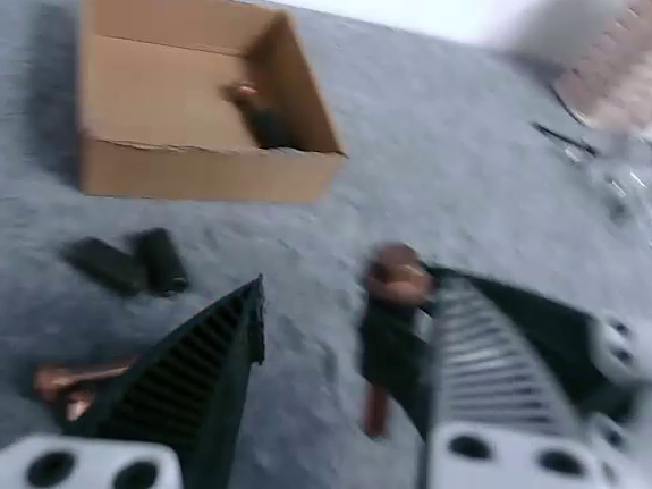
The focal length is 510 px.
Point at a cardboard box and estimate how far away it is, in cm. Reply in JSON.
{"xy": [177, 119], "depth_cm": 35.2}
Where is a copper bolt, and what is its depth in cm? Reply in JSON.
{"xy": [53, 378], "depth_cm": 21.8}
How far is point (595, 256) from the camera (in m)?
0.419
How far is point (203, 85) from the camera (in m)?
0.384
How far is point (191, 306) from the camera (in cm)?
26.9
